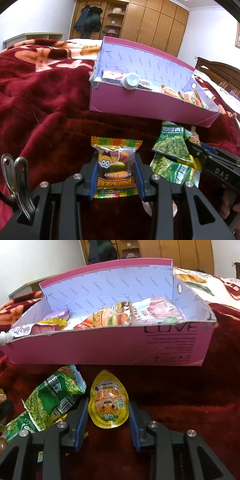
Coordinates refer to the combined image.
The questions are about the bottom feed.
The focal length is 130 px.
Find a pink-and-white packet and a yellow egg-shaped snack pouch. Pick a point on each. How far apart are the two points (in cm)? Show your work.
Pink-and-white packet: pixel (158, 312), depth ~ 12.1 cm
Yellow egg-shaped snack pouch: pixel (108, 404), depth ~ 10.6 cm
Offset in the image plane ~ 10.3 cm
Depth offset = 12.1 - 10.6 = 1.5 cm
Distance = sqrt(offset in the image plane**2 + depth offset**2) = sqrt(10.3**2 + 1.5**2) = 10.4 cm
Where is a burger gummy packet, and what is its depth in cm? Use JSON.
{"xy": [108, 318], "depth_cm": 11.8}
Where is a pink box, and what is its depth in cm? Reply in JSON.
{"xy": [87, 351], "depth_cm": 11.9}
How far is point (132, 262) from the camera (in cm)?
16.5
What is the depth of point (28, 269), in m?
1.166
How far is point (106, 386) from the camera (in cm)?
11.4
